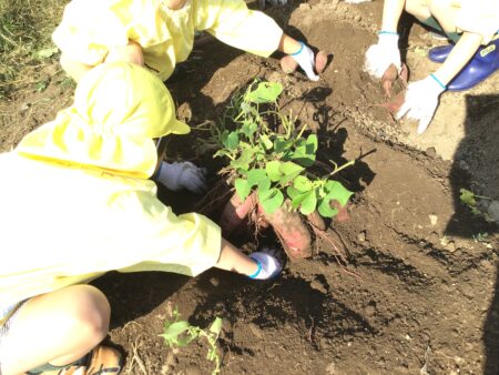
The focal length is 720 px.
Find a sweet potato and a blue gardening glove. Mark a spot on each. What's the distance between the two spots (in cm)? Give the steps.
Sweet potato: at (289, 231), depth ≈ 158.4 cm
Blue gardening glove: at (421, 101), depth ≈ 187.4 cm
Gap across the image ≈ 48.2 cm
Depth gap = 187.4 − 158.4 = 29.0 cm
Total distance = √(gap across the image² + depth gap²) = √(48.2² + 29.0²) = 56.3 cm
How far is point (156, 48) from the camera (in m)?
1.731
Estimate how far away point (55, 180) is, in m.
1.330
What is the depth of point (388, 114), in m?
1.908
